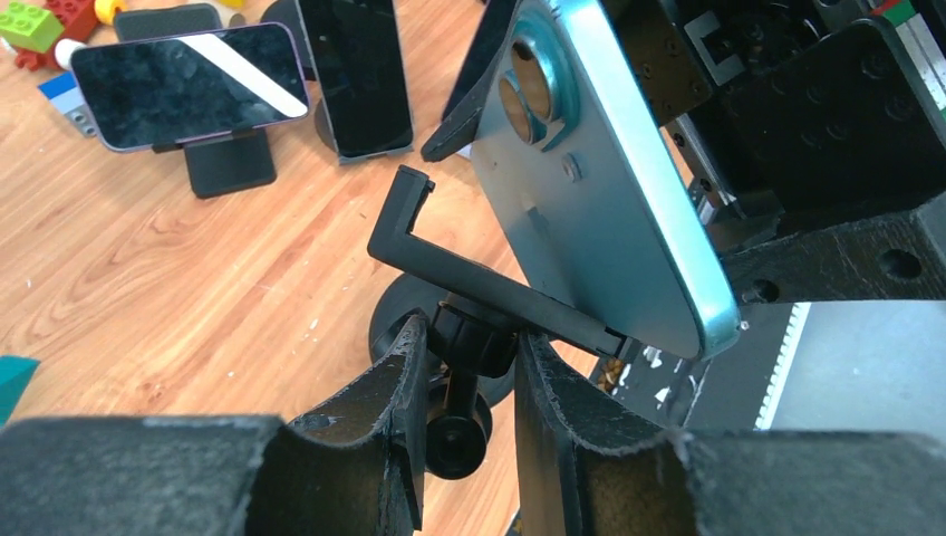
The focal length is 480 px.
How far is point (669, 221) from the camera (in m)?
0.076
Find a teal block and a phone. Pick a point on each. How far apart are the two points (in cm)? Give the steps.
Teal block: at (25, 367), depth ≈ 34.2 cm
Phone: at (179, 89), depth ≈ 34.6 cm
Gap in the image plane ≈ 22.8 cm
Depth gap = 34.6 − 34.2 = 0.4 cm
Total distance = √(gap in the image plane² + depth gap²) = √(22.8² + 0.4²) = 22.8 cm
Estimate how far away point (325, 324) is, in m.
0.390
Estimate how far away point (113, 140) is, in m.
0.337
